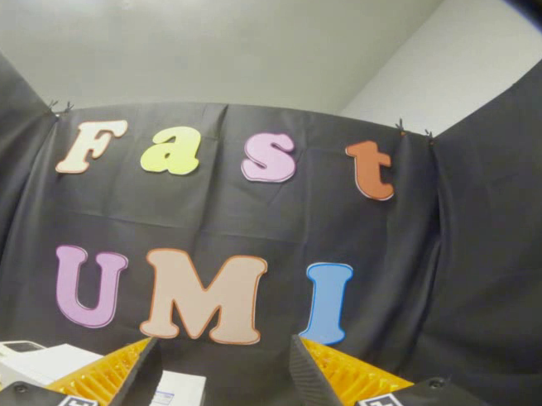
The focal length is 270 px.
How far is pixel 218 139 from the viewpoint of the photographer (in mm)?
963

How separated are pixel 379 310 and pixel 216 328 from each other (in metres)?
0.53

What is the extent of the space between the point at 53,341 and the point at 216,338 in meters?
0.60

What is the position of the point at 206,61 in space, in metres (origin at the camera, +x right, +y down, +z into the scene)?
(-0.426, -1.221, 1.679)

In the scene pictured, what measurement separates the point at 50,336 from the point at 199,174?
86.5 cm

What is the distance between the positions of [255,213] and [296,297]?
32.4 centimetres

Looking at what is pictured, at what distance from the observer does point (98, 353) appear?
571 millimetres

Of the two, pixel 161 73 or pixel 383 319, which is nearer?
pixel 383 319

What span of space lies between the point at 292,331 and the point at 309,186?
53.8 cm

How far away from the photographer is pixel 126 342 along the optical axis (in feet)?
2.00

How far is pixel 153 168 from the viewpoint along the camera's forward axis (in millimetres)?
878

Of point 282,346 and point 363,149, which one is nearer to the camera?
point 282,346

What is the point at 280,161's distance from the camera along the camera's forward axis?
0.94m

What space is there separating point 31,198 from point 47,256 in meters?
0.32

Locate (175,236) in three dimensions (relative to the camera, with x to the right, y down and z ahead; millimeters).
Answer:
(-293, 117, 772)

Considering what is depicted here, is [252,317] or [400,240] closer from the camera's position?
[252,317]

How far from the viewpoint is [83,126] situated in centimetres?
95.2

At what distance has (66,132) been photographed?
940 mm

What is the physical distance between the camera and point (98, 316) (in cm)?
62.6

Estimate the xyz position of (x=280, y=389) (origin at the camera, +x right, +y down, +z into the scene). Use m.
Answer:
(0.058, 0.648, 0.630)

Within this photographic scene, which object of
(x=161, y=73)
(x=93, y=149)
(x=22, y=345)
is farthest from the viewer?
(x=161, y=73)

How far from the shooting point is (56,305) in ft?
1.99

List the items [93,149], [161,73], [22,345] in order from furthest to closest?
[161,73]
[93,149]
[22,345]
